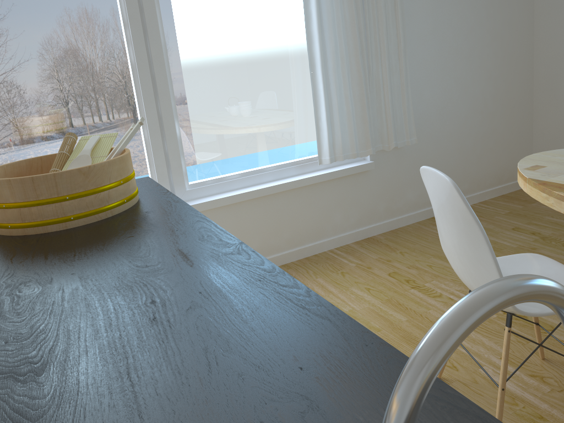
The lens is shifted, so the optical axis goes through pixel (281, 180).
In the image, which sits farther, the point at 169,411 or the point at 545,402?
the point at 545,402

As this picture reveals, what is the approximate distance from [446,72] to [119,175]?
2.93 m

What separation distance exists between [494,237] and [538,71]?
161 centimetres

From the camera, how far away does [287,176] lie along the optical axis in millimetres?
3154

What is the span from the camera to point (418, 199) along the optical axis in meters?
3.63

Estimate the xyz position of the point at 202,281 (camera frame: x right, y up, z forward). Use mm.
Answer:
(-127, -161, 782)

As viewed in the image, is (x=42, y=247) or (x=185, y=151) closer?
(x=42, y=247)

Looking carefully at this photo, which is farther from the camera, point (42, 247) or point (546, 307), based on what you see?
point (546, 307)

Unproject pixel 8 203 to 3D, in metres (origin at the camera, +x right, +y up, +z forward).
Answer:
(-0.63, -0.05, 1.13)

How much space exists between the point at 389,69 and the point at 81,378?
295 centimetres

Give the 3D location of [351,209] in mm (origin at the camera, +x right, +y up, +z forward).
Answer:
(476, -199, 3357)

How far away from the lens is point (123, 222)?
1152mm

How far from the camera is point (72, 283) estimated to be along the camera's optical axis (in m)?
0.83

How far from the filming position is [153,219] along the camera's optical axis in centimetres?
115

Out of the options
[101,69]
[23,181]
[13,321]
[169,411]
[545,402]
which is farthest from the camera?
[101,69]

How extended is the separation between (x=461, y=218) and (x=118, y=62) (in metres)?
1.97

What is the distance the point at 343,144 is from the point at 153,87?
120 centimetres

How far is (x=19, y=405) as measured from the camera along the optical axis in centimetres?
53

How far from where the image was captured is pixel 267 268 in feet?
2.63

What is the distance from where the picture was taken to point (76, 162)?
1363 millimetres

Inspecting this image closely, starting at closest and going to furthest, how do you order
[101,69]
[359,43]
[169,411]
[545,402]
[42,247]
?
[169,411] < [42,247] < [545,402] < [101,69] < [359,43]

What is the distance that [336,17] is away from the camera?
296cm

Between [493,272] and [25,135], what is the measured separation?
7.31 feet
